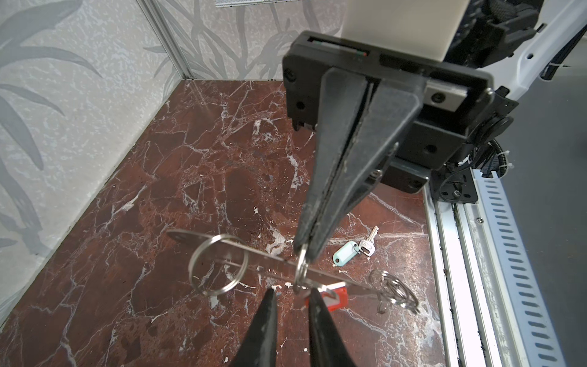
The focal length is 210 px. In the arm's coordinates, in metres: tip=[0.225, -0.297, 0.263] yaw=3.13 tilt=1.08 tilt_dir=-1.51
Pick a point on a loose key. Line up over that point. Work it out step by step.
Loose key: at (368, 243)
Spot straight below the gripper: (316, 326)
Gap right in the image ≈ 0.098 m
Gap up in the image ≈ 0.108 m
Image right, in the arm's axes = (cos(yaw), sin(yaw)) = (cos(3.13), sin(3.13)) = (-1.000, 0.012)
Image up, in the arm's axes = (-sin(yaw), cos(yaw)) = (-0.012, -1.000)
Move = gap right × image right + gap up × image up = 0.098 × (-1.000, 0.012) + 0.108 × (-0.012, -1.000) = (-0.099, -0.107) m
Goal = tip + move = (0.225, -0.297) + (-0.099, -0.107) = (0.126, -0.404) m
Distance to move = √((-0.099)² + (-0.107)²) = 0.146 m
Lined up before moving (within 0.02 m)? 0.146 ≥ 0.02, so no
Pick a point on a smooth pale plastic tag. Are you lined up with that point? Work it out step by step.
Smooth pale plastic tag: at (345, 253)
Spot straight below the gripper: (316, 326)
Gap right in the image ≈ 0.057 m
Gap up in the image ≈ 0.095 m
Image right, in the arm's axes = (cos(yaw), sin(yaw)) = (cos(3.13), sin(3.13)) = (-1.000, 0.012)
Image up, in the arm's axes = (-sin(yaw), cos(yaw)) = (-0.012, -1.000)
Move = gap right × image right + gap up × image up = 0.057 × (-1.000, 0.012) + 0.095 × (-0.012, -1.000) = (-0.058, -0.094) m
Goal = tip + move = (0.225, -0.297) + (-0.058, -0.094) = (0.167, -0.391) m
Distance to move = √((-0.058)² + (-0.094)²) = 0.110 m
Lined up (within 0.02 m)? 0.110 ≥ 0.02, so no
